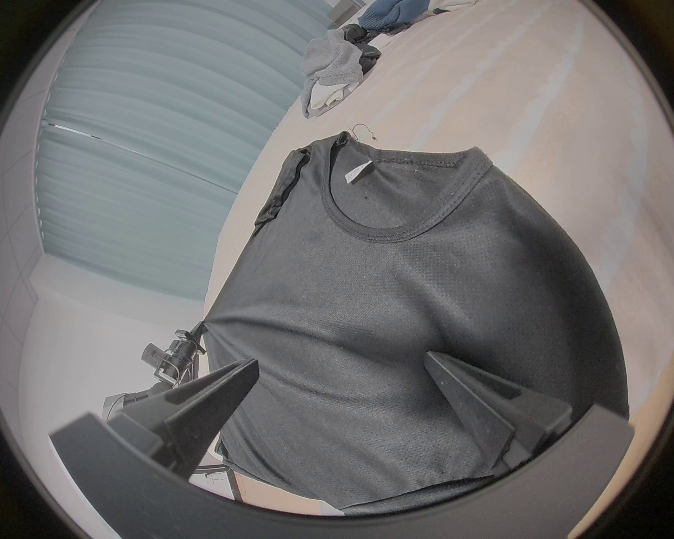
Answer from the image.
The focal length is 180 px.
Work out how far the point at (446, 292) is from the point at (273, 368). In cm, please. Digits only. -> 18.1
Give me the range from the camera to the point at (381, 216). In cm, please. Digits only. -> 13.0
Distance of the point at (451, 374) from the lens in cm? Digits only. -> 6.1
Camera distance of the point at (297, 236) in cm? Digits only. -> 22.5
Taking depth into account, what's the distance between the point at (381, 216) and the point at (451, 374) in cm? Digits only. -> 10.9
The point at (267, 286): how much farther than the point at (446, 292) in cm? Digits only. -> 16.5
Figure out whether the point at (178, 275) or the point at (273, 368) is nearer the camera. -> point at (273, 368)
